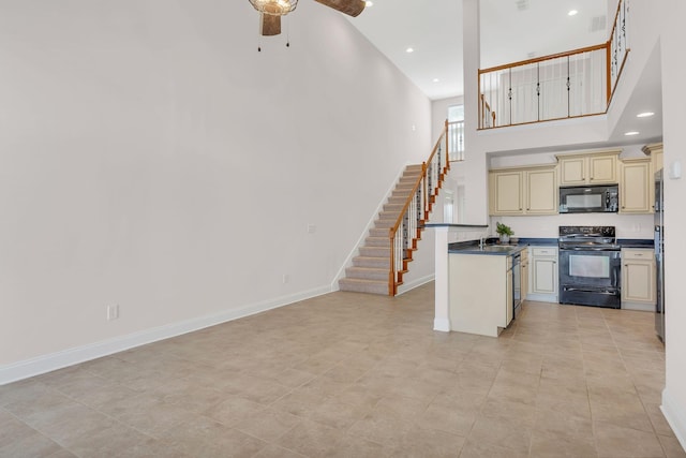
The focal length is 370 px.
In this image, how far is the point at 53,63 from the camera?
3074mm

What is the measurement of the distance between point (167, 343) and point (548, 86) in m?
9.65

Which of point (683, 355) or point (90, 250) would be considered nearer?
point (683, 355)

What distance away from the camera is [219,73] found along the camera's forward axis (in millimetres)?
4480

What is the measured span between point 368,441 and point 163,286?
9.21 ft

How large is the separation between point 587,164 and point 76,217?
6456 mm

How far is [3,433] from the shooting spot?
83.0 inches

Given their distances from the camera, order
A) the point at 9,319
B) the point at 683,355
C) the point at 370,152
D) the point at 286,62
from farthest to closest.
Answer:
1. the point at 370,152
2. the point at 286,62
3. the point at 9,319
4. the point at 683,355

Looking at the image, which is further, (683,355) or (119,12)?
(119,12)

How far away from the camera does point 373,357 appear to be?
3.27 meters

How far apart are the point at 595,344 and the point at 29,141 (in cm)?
529

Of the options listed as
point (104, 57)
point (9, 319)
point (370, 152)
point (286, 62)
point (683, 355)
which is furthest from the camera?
point (370, 152)

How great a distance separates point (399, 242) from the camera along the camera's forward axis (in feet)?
21.6

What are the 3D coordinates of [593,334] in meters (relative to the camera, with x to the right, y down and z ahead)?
(2.66, 1.12, 3.94)

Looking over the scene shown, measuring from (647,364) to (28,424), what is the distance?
4.49m

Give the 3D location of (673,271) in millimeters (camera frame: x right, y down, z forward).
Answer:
(1905, 247, 2133)

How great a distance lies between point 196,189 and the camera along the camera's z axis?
423 cm

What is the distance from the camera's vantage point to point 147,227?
3736mm

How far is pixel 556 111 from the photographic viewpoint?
346 inches

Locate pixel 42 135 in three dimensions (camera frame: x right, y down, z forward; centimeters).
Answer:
(-244, -76, 301)

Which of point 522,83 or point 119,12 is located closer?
point 119,12

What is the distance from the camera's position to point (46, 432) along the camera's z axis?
2117mm

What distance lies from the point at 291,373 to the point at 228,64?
3.73 metres
